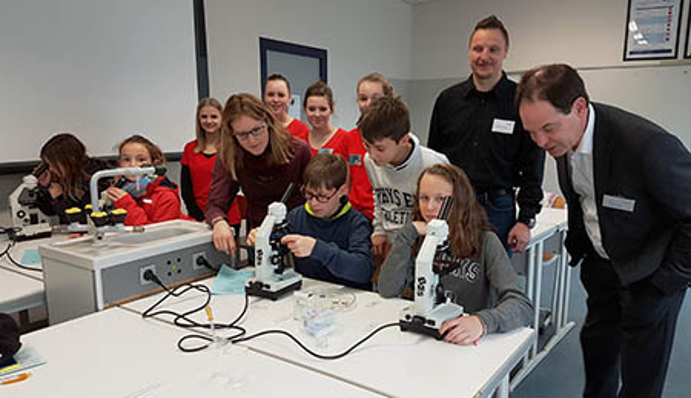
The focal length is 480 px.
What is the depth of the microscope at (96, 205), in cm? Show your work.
Endpoints: (68, 236), (163, 168)
True size ≈ 39.4 cm
Size in the image = √((163 − 68)² + (236 − 168)²) = 117 px
Depth = focal length × true size / size in the image = 480 × 39.4 / 117 = 161.6 cm
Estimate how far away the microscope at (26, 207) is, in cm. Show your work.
Endpoints: (38, 164), (49, 235)
True size ≈ 34.7 cm
Size in the image = √((49 − 38)² + (235 − 164)²) = 72 px
Depth = focal length × true size / size in the image = 480 × 34.7 / 72 = 231.3 cm
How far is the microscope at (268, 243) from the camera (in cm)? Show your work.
Endpoints: (291, 183), (270, 299)
True size ≈ 38.2 cm
Size in the image = √((291 − 270)² + (299 − 183)²) = 118 px
Depth = focal length × true size / size in the image = 480 × 38.2 / 118 = 155.4 cm
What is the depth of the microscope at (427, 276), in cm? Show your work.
Endpoints: (452, 197), (418, 334)
True size ≈ 36.8 cm
Size in the image = √((452 − 418)² + (334 − 197)²) = 141 px
Depth = focal length × true size / size in the image = 480 × 36.8 / 141 = 125.3 cm
